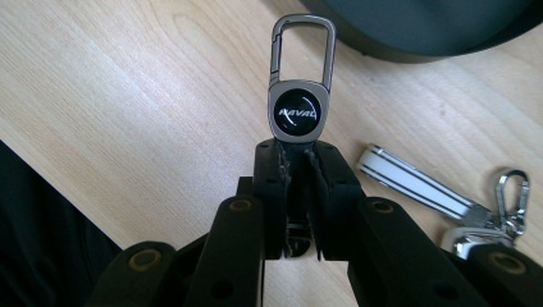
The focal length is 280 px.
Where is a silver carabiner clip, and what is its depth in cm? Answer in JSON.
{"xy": [511, 223], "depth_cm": 17.2}
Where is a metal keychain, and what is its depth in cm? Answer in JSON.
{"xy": [487, 229], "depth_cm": 16.6}
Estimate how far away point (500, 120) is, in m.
0.167
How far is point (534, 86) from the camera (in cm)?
16.2
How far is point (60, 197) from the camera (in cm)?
21.1
